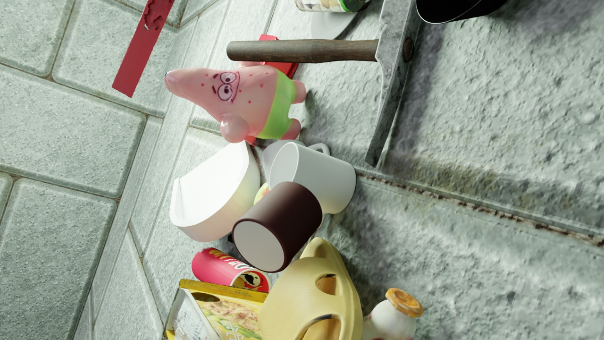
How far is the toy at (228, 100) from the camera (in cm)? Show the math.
Edges: (170, 92), (303, 84)
True span ≈ 21.9 cm
Apparent span = √((303 - 170)² + (92 - 84)²) = 133 px
Focal length ≈ 430 px
Distance from the camera = focal length · true span / apparent span = 430 · 21.9 / 133 = 70.8 cm
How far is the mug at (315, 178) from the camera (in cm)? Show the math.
Edges: (262, 153), (352, 195)
True span ≈ 13.2 cm
Apparent span = √((352 - 262)² + (195 - 153)²) = 99 px
Distance from the camera = focal length · true span / apparent span = 430 · 13.2 / 99 = 57.3 cm
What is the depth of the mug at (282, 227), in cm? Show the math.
Edges: (245, 261), (314, 195)
True span ≈ 11.1 cm
Apparent span = √((314 - 245)² + (261 - 195)²) = 95 px
Distance from the camera = focal length · true span / apparent span = 430 · 11.1 / 95 = 50.2 cm
